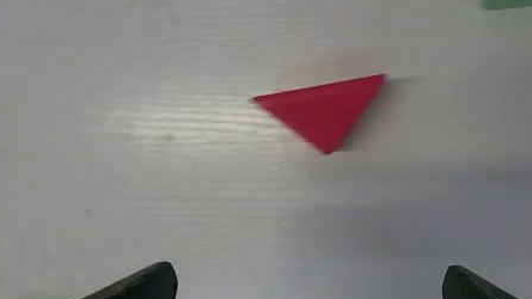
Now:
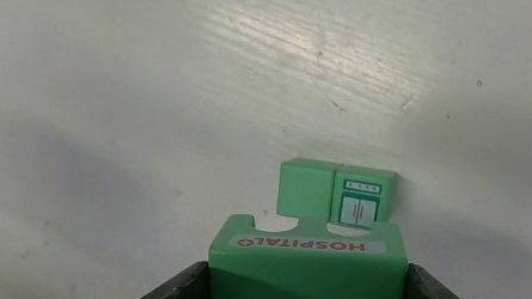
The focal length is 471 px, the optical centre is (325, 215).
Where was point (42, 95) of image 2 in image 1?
out of view
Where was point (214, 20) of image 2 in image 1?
out of view
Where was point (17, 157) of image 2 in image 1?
out of view
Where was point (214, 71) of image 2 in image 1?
out of view
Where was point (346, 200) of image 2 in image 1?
out of view
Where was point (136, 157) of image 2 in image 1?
out of view
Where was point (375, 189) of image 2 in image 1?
out of view
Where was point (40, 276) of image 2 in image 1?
out of view
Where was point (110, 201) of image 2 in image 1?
out of view
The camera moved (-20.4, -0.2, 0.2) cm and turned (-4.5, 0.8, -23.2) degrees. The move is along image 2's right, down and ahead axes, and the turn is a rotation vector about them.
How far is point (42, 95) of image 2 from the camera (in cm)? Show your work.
Same point in image 1: out of view, so can't triangulate
Estimated depth ≈ 30.2 cm
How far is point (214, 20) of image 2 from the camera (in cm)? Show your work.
Same point in image 1: out of view, so can't triangulate
Estimated depth ≈ 27.0 cm
